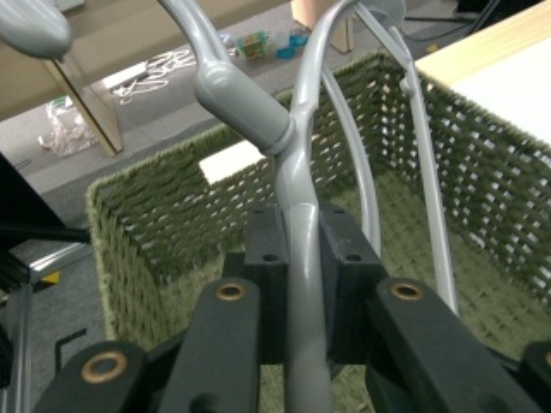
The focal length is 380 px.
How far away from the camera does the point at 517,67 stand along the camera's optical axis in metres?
0.43

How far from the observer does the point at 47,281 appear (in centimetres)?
119.6

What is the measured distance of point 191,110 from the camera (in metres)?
1.81

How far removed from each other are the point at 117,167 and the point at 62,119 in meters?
0.61

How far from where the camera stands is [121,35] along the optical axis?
1360 millimetres

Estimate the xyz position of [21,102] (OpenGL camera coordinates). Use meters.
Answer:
(-0.927, 0.380, -1.326)

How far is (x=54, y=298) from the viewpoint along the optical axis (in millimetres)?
1144

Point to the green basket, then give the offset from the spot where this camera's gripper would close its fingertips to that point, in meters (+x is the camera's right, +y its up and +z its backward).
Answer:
[159,214], offset (-0.103, 0.001, -0.194)

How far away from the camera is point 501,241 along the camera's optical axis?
270mm

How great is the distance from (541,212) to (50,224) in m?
1.38

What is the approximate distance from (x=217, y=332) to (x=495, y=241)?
0.28m

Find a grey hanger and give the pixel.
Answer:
(300, 172)

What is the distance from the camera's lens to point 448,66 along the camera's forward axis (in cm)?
47.6

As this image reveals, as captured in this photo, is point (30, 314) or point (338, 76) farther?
point (30, 314)

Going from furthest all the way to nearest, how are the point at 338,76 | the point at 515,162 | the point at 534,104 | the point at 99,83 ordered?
the point at 99,83, the point at 534,104, the point at 338,76, the point at 515,162

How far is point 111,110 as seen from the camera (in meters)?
1.88

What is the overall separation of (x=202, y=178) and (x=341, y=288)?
0.24 m

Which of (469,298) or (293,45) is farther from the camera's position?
(293,45)

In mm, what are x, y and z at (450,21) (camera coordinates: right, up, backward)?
(777, 825, -1672)
